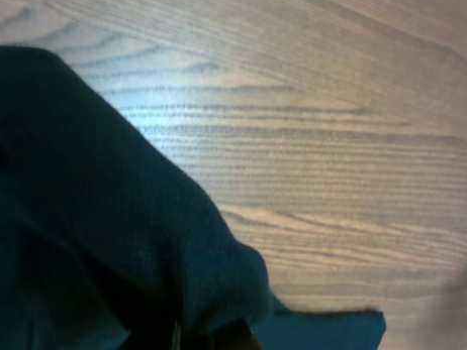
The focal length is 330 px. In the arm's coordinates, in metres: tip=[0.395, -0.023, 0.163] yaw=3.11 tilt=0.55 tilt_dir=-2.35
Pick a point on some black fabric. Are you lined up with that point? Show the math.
Black fabric: at (55, 244)
Spot straight below the gripper: (106, 198)
Offset right in the image: about -0.037 m
Offset up in the image: about -0.029 m
Image right, in the arm's axes = (cos(yaw), sin(yaw)) = (cos(3.11), sin(3.11)) = (-1.000, 0.032)
Image up, in the arm's axes = (-sin(yaw), cos(yaw)) = (-0.032, -1.000)
Move = offset right * image right + offset up * image up = -0.037 * (-1.000, 0.032) + (-0.029) * (-0.032, -1.000) = (0.038, 0.028) m
Target = tip + move = (0.395, -0.023) + (0.038, 0.028) = (0.433, 0.005) m
Distance to move = sqrt(0.038^2 + 0.028^2) = 0.047 m
Lined up (within 0.02 m)? 0.047 >= 0.02, so no
